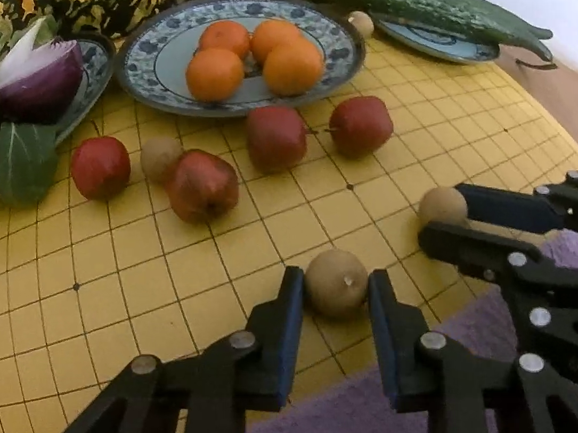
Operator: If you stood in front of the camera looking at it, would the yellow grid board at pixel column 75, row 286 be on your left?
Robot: no
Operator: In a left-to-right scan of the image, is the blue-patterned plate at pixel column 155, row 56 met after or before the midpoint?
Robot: before
